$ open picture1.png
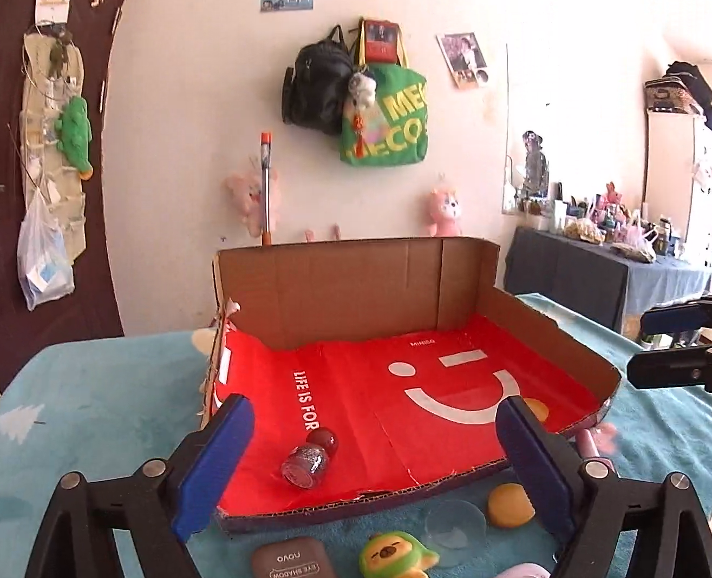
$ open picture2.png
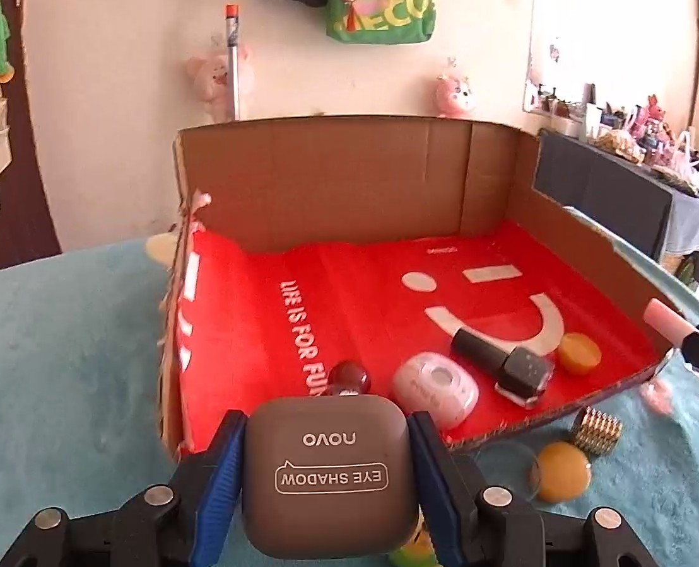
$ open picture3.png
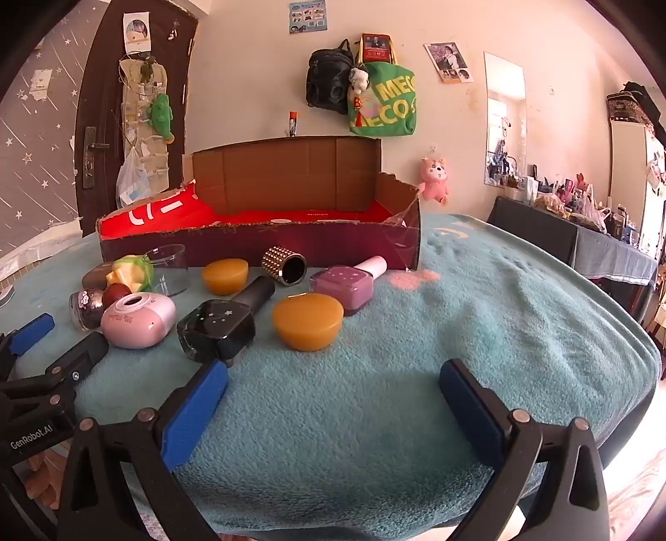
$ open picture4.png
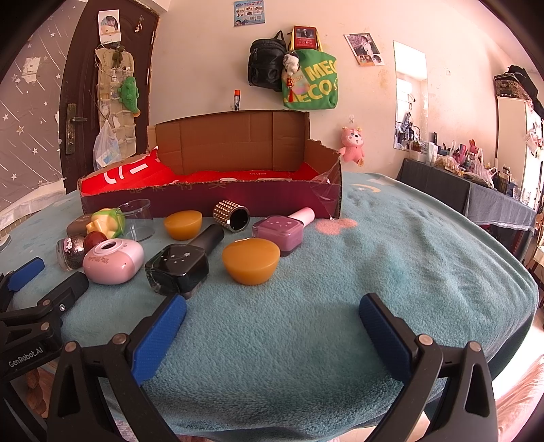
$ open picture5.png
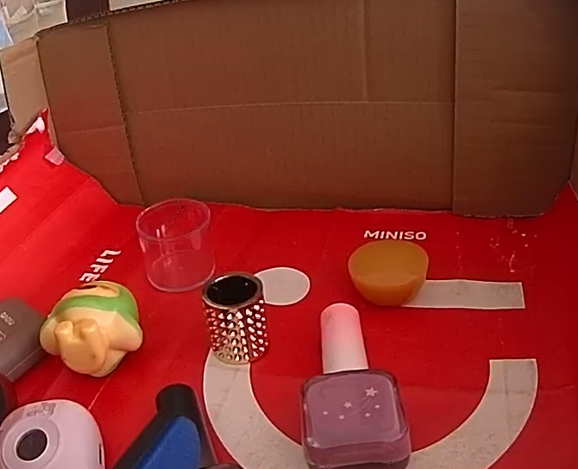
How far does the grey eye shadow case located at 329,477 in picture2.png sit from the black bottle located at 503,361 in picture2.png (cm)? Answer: about 19.2 centimeters
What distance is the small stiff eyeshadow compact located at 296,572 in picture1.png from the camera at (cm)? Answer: about 13.8 centimeters
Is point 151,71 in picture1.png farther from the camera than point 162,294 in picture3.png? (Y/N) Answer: Y
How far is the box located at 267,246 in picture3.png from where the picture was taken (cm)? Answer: about 20.7 centimeters
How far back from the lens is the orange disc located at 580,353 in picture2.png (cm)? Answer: about 25.6 centimeters
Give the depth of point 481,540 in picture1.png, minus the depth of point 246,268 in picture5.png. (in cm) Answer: -11.0 centimeters
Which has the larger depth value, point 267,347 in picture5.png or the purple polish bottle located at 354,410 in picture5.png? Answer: point 267,347 in picture5.png
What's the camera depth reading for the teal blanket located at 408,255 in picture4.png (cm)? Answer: about 15.5 centimeters
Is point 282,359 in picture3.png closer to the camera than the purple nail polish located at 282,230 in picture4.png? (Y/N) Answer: Y
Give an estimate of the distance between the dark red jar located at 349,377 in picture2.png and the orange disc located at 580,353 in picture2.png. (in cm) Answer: about 18.0 centimeters
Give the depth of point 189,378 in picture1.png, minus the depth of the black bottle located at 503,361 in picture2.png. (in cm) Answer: 10.4 centimeters
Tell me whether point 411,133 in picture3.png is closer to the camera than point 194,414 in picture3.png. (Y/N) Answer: N
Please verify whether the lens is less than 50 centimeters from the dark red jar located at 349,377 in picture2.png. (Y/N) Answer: Y
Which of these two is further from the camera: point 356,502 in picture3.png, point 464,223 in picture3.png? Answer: point 464,223 in picture3.png
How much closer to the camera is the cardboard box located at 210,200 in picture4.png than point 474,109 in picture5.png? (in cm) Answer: 5.5 centimeters
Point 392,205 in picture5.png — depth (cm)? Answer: about 30.9 centimeters
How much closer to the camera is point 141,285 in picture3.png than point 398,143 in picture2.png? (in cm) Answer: 19.3 centimeters
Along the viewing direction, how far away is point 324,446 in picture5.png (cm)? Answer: about 15.4 centimeters
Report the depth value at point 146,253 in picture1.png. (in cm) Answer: about 115.7 centimeters
